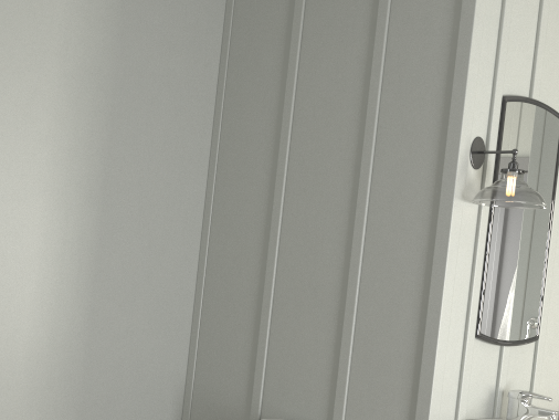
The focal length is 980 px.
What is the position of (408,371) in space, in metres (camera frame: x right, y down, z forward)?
(0.43, 0.55, 3.42)

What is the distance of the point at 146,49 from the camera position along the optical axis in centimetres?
390

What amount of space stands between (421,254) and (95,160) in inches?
49.5

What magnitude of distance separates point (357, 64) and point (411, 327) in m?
0.99

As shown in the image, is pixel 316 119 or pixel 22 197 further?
pixel 316 119

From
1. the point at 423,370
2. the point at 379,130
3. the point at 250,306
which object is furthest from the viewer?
the point at 250,306

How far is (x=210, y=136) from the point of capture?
4.18 metres

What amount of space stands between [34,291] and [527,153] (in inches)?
72.4

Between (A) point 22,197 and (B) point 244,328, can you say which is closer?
(A) point 22,197

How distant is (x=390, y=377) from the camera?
3.46 meters

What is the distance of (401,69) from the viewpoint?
3591mm

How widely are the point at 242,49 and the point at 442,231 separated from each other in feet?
4.11

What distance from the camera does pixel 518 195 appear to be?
3.28 meters

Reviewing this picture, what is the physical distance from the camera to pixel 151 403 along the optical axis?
398 centimetres

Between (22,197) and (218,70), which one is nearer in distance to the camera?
(22,197)

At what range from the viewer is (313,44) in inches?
153

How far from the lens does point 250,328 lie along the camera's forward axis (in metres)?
3.92

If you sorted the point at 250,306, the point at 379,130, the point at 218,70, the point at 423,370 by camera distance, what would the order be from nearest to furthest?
1. the point at 423,370
2. the point at 379,130
3. the point at 250,306
4. the point at 218,70

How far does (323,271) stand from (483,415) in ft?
2.48

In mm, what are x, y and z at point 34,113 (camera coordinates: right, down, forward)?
(-888, -358, 3511)

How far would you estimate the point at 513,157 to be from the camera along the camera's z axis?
339 cm

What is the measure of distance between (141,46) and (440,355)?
1.64m

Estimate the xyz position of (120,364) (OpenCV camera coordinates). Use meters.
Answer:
(-0.63, 0.62, 3.85)
